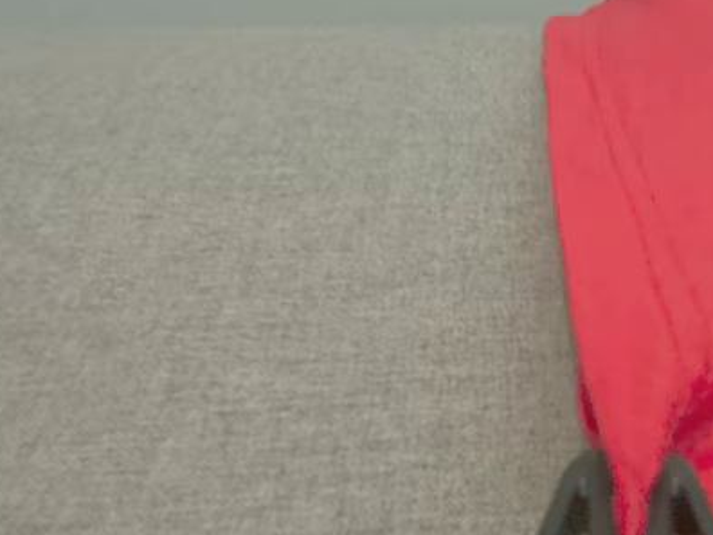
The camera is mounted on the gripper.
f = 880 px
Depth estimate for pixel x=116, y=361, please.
About 0.166 meters from the camera.
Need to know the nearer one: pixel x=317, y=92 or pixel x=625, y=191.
Pixel x=625, y=191 is the nearer one.
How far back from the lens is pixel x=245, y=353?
The depth is 0.161 meters.
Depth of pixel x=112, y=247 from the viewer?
Estimated at 0.196 meters.
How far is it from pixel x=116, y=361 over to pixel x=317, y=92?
The distance is about 0.108 meters.
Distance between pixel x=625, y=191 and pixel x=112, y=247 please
Roughly 0.101 meters.
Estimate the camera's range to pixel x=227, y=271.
I'd estimate 0.183 meters.
